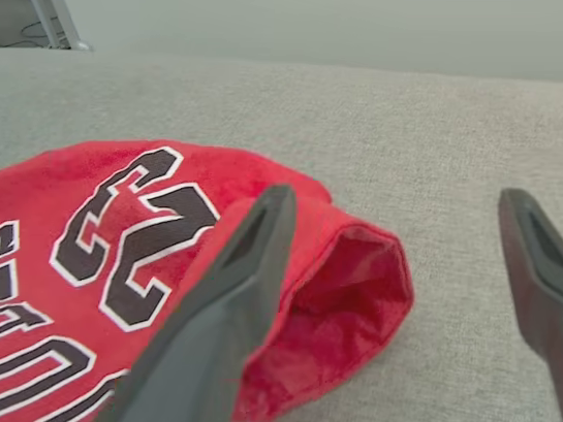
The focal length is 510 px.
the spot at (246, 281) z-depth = 9 centimeters
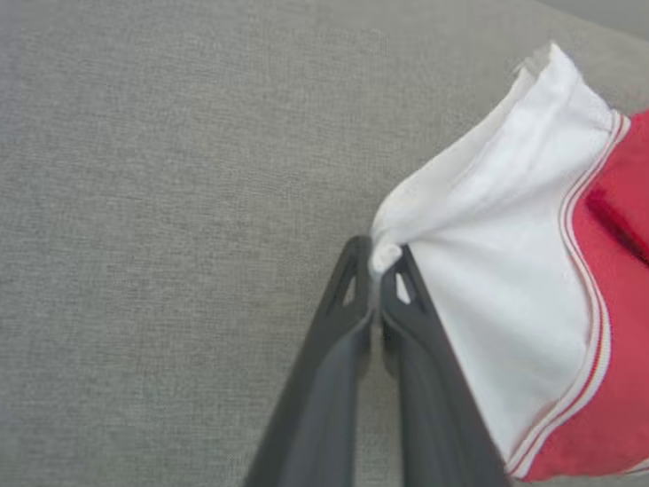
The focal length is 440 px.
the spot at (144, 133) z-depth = 23 centimeters
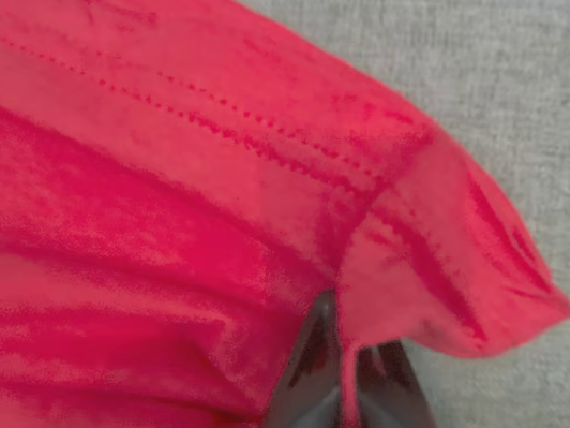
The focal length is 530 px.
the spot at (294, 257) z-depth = 10 centimeters
